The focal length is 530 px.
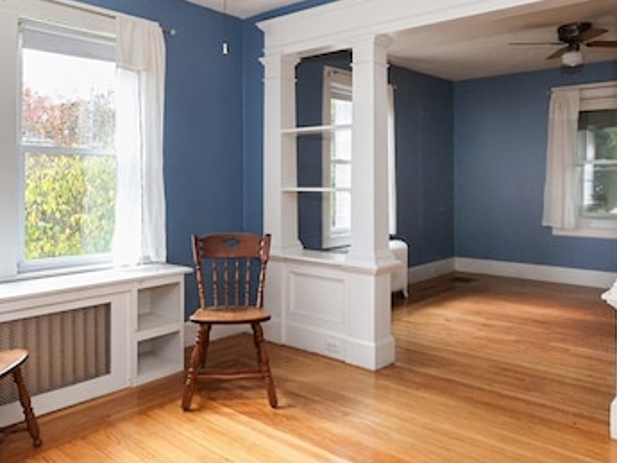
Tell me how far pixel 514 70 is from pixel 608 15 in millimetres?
2333

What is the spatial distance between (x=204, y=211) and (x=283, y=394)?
153 centimetres

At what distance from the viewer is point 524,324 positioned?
15.4ft

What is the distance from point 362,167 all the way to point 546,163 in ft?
12.4

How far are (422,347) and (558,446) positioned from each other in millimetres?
1478

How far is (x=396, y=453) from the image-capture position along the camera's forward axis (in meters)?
2.53

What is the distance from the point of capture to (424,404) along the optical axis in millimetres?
3065

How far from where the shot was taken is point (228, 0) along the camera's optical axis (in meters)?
3.73

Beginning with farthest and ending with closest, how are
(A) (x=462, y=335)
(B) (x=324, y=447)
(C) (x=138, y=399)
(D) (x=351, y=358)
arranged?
1. (A) (x=462, y=335)
2. (D) (x=351, y=358)
3. (C) (x=138, y=399)
4. (B) (x=324, y=447)

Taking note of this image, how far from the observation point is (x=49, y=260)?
3.21 m

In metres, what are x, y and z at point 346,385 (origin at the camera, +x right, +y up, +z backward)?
(0.22, -0.93, -3.32)

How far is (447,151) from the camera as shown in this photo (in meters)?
6.98

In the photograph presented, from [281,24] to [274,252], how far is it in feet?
5.71

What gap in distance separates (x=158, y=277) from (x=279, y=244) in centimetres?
109

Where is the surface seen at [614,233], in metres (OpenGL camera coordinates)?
(3.37, 0.00, -5.97)

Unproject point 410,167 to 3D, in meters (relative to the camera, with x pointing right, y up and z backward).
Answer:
(1.20, 0.78, -6.26)

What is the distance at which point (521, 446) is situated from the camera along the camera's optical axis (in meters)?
2.62

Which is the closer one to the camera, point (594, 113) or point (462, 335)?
point (462, 335)

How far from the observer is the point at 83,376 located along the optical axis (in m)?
3.04

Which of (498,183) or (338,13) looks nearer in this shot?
(338,13)

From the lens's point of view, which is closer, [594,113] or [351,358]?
[351,358]

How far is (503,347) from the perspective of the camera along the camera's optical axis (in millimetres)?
4080

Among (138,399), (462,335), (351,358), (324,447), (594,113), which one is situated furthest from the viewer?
(594,113)
